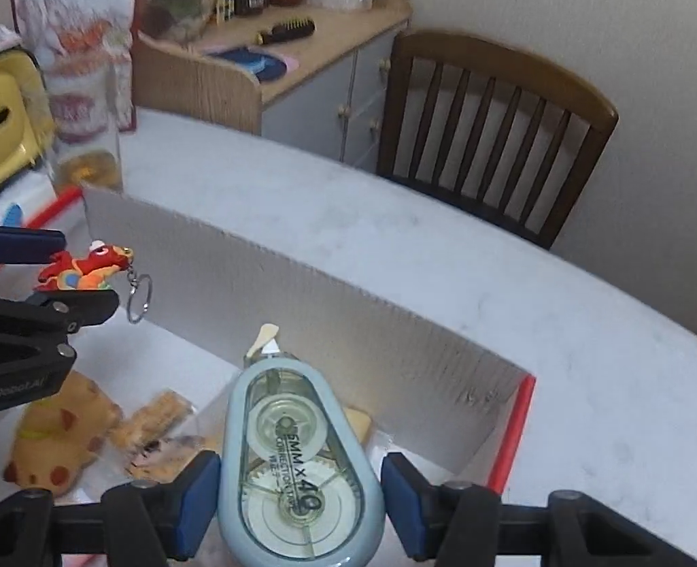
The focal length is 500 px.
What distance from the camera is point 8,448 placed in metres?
0.253

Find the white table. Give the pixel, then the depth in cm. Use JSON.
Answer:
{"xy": [621, 357], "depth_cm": 38.2}

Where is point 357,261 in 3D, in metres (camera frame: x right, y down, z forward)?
(0.007, -0.018, 0.415)

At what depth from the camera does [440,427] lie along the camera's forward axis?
269 millimetres

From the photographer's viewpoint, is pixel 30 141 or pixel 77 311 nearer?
pixel 77 311

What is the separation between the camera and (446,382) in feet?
0.807

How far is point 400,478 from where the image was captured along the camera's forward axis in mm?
114

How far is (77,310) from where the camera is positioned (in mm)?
195

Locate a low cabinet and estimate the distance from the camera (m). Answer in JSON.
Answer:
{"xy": [287, 57], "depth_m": 0.651}

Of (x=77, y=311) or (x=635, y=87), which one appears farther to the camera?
(x=635, y=87)

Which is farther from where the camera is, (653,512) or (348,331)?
(653,512)

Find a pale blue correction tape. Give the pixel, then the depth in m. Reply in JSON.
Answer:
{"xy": [298, 465], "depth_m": 0.134}

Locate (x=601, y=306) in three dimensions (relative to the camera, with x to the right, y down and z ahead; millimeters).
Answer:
(230, 15, 420)

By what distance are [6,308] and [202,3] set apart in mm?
686

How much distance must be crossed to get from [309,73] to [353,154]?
0.349m

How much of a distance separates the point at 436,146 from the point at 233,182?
0.698 meters

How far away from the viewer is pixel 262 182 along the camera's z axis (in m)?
0.476

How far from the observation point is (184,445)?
25.1 centimetres

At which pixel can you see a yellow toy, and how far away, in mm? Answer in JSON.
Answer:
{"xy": [63, 435], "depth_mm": 228}

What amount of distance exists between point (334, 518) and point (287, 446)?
1.07 inches

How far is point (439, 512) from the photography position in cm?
9.5
